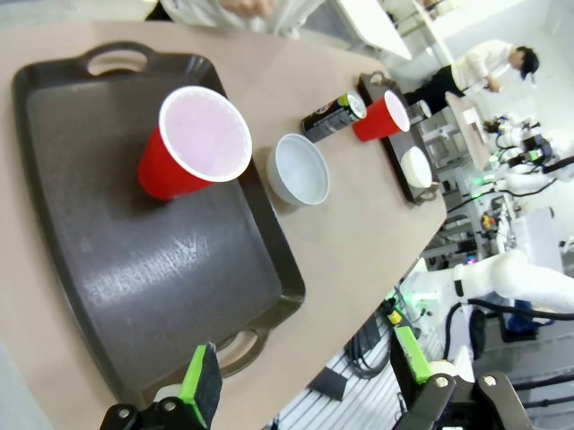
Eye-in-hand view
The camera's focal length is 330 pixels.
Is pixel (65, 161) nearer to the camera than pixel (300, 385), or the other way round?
pixel (65, 161)
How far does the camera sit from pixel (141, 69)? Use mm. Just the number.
371
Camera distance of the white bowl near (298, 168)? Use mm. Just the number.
522
